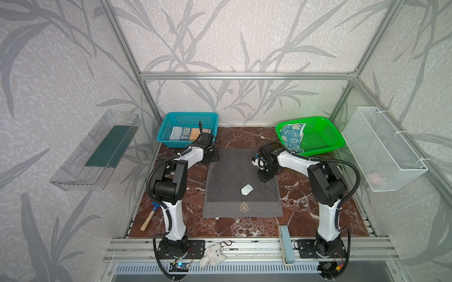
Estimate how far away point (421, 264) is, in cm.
64.5
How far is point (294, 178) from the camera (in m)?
0.984
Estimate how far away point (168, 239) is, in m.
0.641
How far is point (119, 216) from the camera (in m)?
0.831
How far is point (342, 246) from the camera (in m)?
0.756
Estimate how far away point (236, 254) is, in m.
0.743
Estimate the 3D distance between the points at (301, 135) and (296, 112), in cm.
17.2
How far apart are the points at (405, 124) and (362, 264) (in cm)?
61.1
